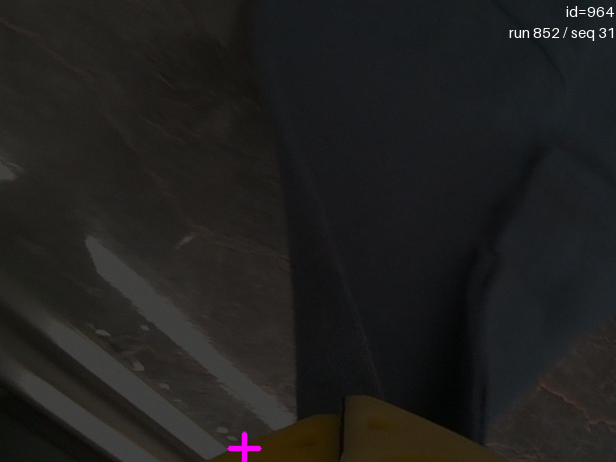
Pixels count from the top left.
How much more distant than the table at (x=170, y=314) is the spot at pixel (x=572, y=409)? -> About 5.6 cm.
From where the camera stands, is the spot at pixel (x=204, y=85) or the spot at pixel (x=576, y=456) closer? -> The spot at pixel (x=204, y=85).
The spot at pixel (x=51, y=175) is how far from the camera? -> About 15.9 cm.
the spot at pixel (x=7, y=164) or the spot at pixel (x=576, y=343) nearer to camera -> The spot at pixel (x=7, y=164).
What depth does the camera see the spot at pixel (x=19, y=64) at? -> About 14.9 cm.
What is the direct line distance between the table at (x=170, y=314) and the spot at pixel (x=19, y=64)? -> About 8.7 cm.
